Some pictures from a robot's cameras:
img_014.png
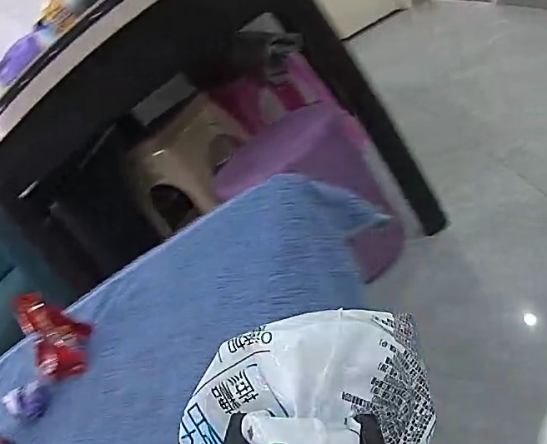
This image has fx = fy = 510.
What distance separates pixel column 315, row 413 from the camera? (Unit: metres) approximately 0.11 meters
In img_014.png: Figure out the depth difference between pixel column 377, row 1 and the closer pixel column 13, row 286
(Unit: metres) approximately 1.71 meters
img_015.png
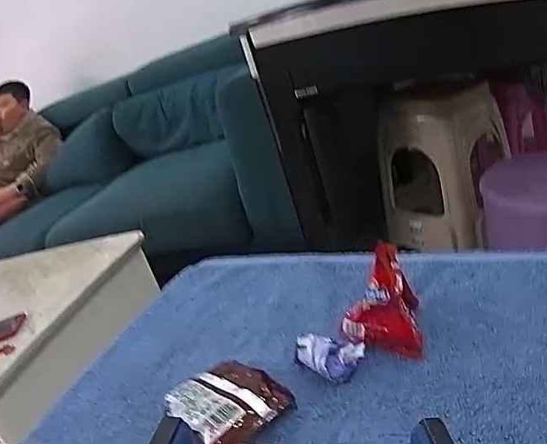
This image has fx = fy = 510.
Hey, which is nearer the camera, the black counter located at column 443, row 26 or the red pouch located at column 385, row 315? the red pouch
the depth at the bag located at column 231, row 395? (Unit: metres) approximately 0.39 meters
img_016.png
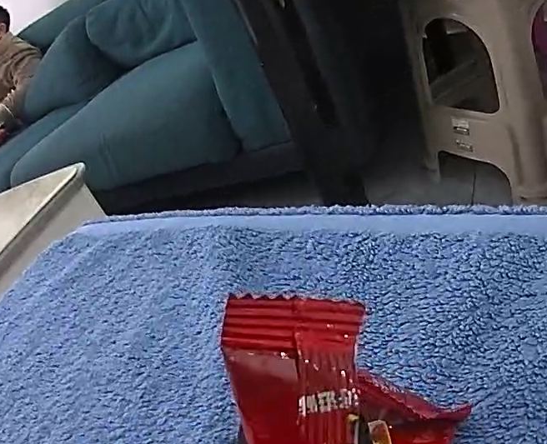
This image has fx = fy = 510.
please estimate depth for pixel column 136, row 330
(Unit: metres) approximately 0.25 meters
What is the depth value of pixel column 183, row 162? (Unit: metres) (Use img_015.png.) approximately 1.67 meters
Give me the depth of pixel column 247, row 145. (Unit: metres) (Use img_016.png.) approximately 1.01 meters
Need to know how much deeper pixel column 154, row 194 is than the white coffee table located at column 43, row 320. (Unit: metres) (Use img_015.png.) approximately 0.59 meters
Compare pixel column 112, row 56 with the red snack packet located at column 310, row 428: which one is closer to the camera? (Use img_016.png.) the red snack packet located at column 310, row 428
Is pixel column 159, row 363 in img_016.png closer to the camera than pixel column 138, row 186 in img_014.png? yes
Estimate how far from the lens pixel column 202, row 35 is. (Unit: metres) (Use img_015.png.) approximately 2.16 meters
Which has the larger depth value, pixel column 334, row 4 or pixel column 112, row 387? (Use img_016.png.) pixel column 334, row 4
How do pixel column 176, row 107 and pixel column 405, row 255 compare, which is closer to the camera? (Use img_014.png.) pixel column 405, row 255
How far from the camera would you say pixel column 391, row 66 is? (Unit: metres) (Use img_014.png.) approximately 2.27 meters
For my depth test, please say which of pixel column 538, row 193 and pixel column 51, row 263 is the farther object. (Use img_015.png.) pixel column 51, row 263
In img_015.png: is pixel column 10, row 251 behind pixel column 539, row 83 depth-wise yes
